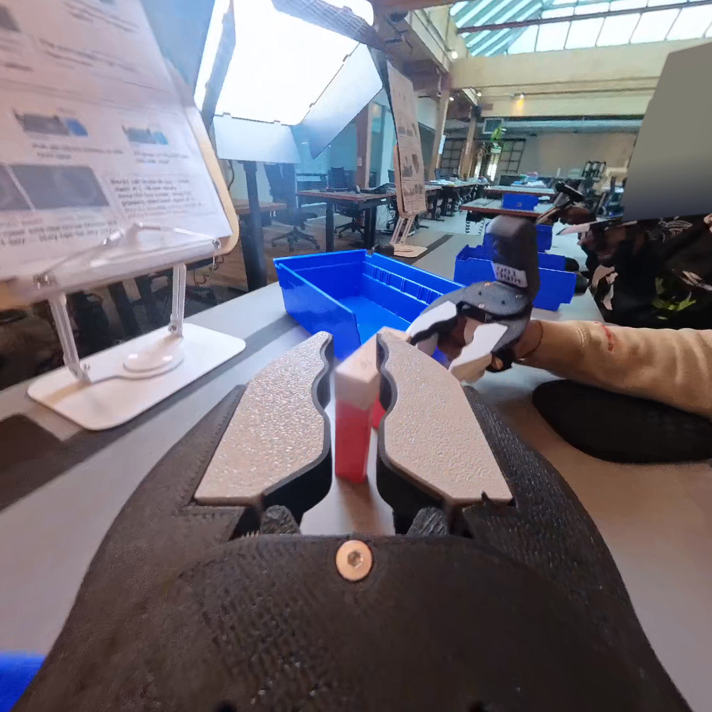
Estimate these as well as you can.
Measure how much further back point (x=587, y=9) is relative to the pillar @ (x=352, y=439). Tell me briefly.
461.4 centimeters farther.
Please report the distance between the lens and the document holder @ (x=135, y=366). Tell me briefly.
Close to 40.1 centimeters.
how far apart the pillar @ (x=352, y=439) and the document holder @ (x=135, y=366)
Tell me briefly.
Looks like 33.3 centimeters.
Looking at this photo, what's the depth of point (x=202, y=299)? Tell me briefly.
That's 232.0 centimeters.
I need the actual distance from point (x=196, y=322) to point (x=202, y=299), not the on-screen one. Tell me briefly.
Estimated: 202.2 centimeters.
